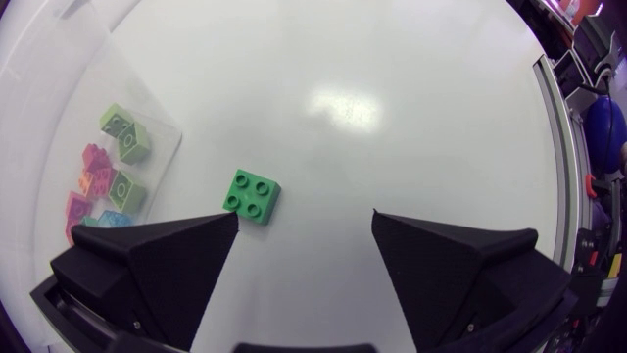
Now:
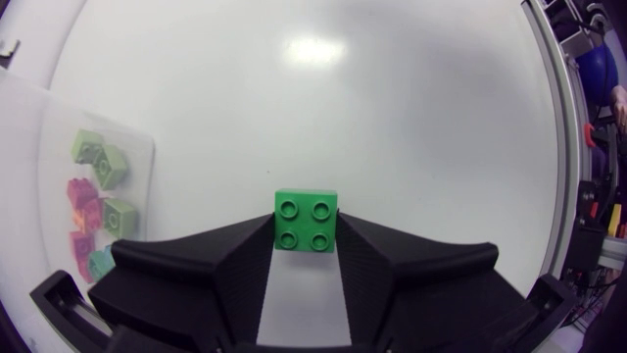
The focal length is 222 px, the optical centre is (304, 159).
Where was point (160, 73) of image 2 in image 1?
[203, 78]
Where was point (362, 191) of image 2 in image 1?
[362, 213]
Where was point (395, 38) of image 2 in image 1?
[410, 88]
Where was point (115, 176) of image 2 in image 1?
[137, 151]
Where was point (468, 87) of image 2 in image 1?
[471, 137]
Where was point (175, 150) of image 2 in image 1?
[201, 145]
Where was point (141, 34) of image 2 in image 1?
[193, 42]
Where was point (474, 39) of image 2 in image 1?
[482, 96]
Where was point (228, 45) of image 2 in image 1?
[269, 70]
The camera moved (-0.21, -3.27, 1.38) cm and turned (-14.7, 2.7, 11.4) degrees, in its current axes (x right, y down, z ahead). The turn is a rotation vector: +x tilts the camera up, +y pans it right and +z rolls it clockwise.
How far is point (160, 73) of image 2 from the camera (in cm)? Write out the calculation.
Same point in image 1: (203, 78)
Lens distortion: too large to triangulate
Depth ≈ 17.1 cm
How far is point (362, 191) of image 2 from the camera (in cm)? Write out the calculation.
Same point in image 1: (362, 213)
Lens distortion: small
With the camera's turn undone = (362, 213) rotated by (14.7, -2.7, -11.4) degrees = (353, 144)
Disparity in y = 144 − 191 = -47 px
Pixels from centre = 144 − 159 = -15 px
Depth = (focal length × move down − pixels from centre × move ahead) ÷ disparity = (222 × (-3.27) − (-15) × 1.38) ÷ (-47) = (-725.94 − (-20.7)) ÷ (-47) = -705.24 ÷ (-47) = 15.0 cm
